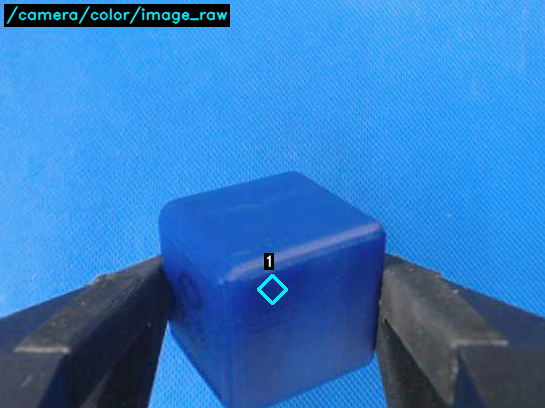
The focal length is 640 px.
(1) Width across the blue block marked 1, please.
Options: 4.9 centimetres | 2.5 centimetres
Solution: 4.9 centimetres
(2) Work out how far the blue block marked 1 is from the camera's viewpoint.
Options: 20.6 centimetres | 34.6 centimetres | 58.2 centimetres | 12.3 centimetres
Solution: 12.3 centimetres
